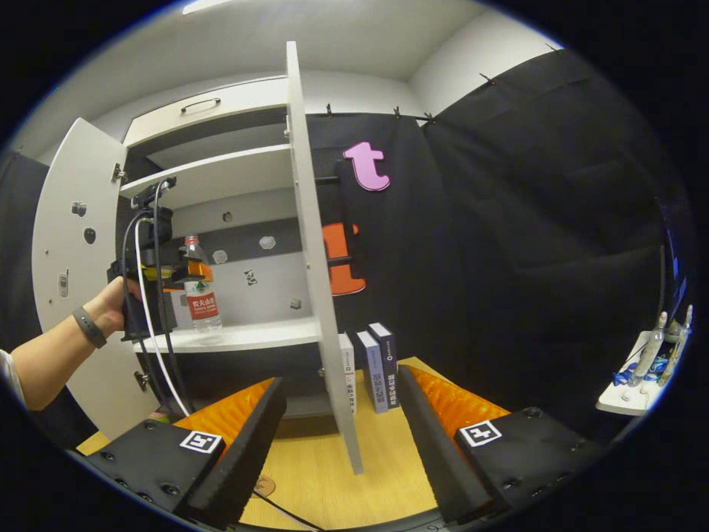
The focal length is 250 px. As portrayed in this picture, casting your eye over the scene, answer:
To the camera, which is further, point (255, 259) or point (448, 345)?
point (448, 345)

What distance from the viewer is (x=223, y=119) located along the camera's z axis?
0.450 m

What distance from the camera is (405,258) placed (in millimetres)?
1048

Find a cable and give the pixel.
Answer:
(151, 326)

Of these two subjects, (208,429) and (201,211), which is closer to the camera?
(208,429)

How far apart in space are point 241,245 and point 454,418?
84.2cm

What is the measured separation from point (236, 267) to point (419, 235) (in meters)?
0.783

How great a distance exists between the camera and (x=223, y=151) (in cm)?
61.9

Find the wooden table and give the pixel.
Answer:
(392,479)

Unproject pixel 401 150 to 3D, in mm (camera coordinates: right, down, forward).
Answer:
(249, -666, 1097)

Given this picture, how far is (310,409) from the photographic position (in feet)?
1.675

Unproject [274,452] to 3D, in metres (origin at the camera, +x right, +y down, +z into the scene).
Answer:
(-0.199, 0.566, 0.440)

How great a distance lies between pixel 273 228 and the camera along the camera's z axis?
2.635 feet

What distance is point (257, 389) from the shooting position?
120 millimetres

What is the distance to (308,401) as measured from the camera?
1.810ft

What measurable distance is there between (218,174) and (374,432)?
904mm

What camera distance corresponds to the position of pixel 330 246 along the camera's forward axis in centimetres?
98.2

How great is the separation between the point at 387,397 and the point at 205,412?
2.336 ft

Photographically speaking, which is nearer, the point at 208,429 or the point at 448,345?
the point at 208,429
